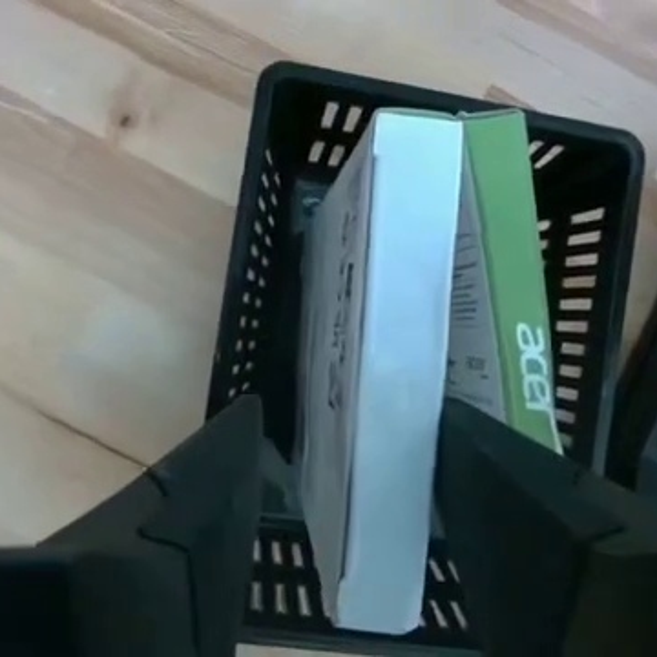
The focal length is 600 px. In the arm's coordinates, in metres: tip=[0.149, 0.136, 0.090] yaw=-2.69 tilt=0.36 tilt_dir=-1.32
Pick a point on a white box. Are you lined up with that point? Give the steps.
White box: at (380, 347)
Spot straight below the gripper: (355, 427)
Error right in the image ≈ 0.002 m
Error up in the image ≈ 0.015 m
Image right, in the arm's axes = (cos(yaw), sin(yaw)) = (cos(-2.69), sin(-2.69)) = (-0.900, -0.436)
Image up, in the arm's axes = (-sin(yaw), cos(yaw)) = (0.436, -0.900)
Move = error right * image right + error up * image up = 0.002 * (-0.900, -0.436) + 0.015 * (0.436, -0.900) = (0.005, -0.014) m
New position = tip + move = (0.149, 0.136) + (0.005, -0.014) = (0.154, 0.122) m
Distance to move = sqrt(0.005^2 + (-0.014)^2) = 0.015 m
Lined up (within 0.02 m)? 0.015 < 0.02, so yes
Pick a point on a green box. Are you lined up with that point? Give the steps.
Green box: at (508, 274)
Spot straight below the gripper: (355, 427)
Error right in the image ≈ 0.037 m
Error up in the image ≈ 0.030 m
Image right, in the arm's axes = (cos(yaw), sin(yaw)) = (cos(-2.69), sin(-2.69)) = (-0.900, -0.436)
Image up, in the arm's axes = (-sin(yaw), cos(yaw)) = (0.436, -0.900)
Move = error right * image right + error up * image up = 0.037 * (-0.900, -0.436) + 0.030 * (0.436, -0.900) = (-0.020, -0.043) m
New position = tip + move = (0.149, 0.136) + (-0.020, -0.043) = (0.129, 0.093) m
Distance to move = sqrt((-0.020)^2 + (-0.043)^2) = 0.047 m
Lined up (within 0.02 m)? 0.047 >= 0.02, so no
